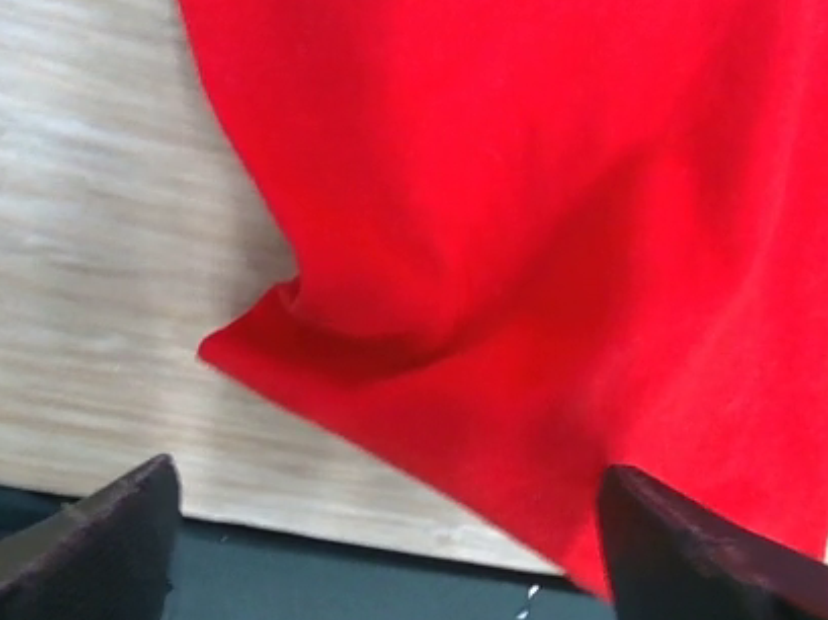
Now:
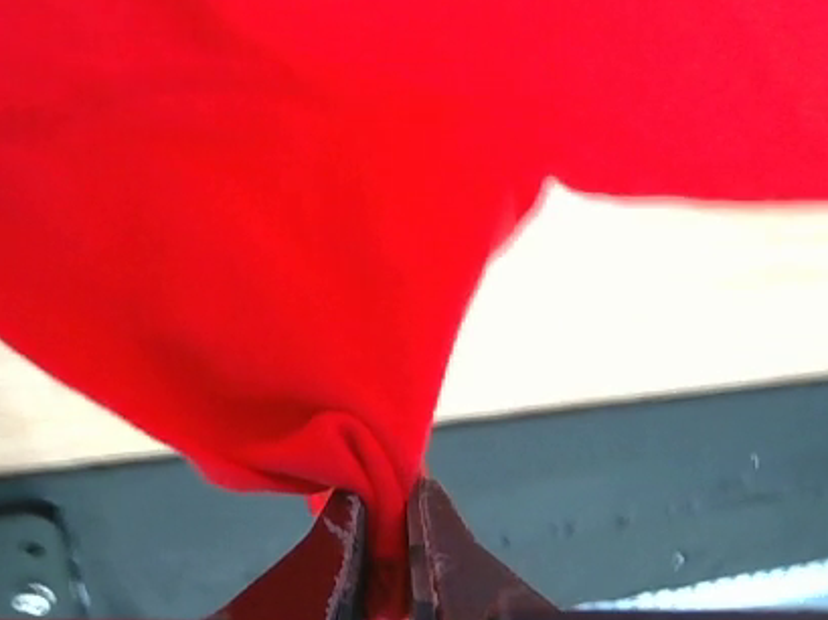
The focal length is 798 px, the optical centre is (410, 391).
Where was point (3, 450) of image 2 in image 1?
[109, 461]
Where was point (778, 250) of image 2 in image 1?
out of view
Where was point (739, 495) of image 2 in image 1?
out of view
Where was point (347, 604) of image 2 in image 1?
on the gripper
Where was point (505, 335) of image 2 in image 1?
out of view
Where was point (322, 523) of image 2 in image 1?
on the gripper
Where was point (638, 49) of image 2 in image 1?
out of view
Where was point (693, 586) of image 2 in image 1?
out of view
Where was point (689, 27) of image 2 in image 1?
out of view
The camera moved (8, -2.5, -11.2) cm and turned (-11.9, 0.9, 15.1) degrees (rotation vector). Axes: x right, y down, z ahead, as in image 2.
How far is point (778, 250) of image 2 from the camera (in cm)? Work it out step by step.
Same point in image 1: out of view, so can't triangulate
Depth ≈ 32.4 cm
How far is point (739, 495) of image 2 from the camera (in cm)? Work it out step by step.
Same point in image 1: out of view, so can't triangulate
Depth ≈ 38.0 cm
